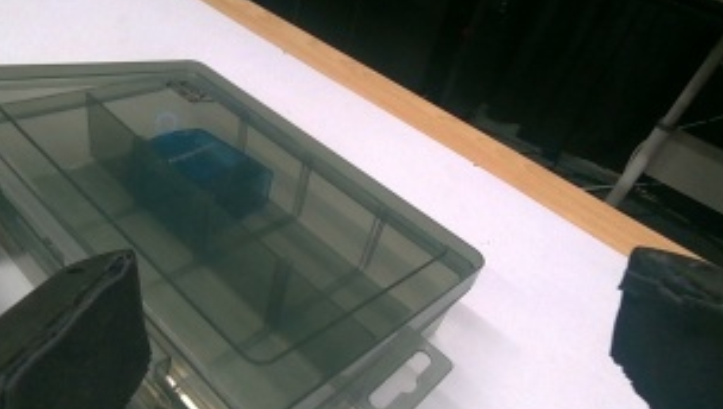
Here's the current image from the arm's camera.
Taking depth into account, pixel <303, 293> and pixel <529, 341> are 0.127 meters apart.
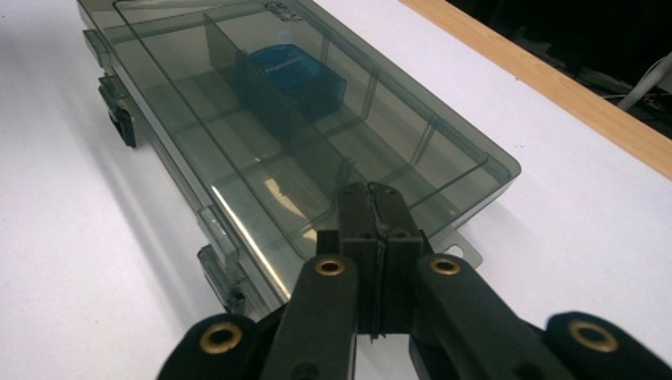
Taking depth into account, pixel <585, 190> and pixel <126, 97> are 0.283 meters apart.
